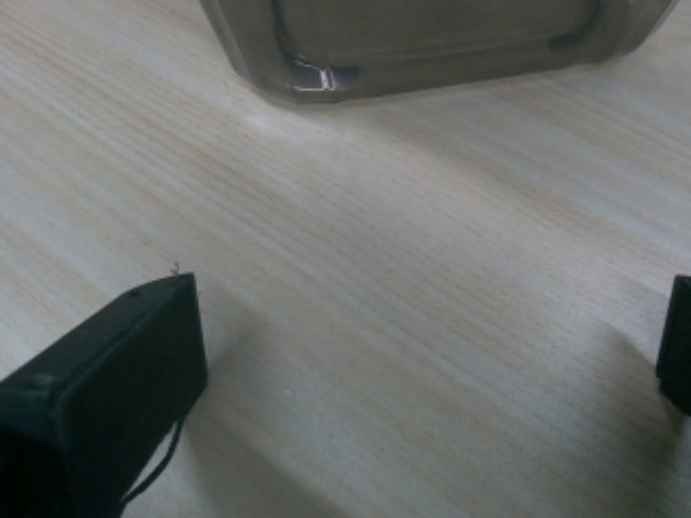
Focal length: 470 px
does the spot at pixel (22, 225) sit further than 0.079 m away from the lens yes
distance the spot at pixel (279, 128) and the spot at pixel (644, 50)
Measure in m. 0.111 m
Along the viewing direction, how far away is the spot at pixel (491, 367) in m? 0.096 m
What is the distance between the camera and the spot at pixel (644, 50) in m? 0.132 m
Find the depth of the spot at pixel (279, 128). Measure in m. 0.129 m
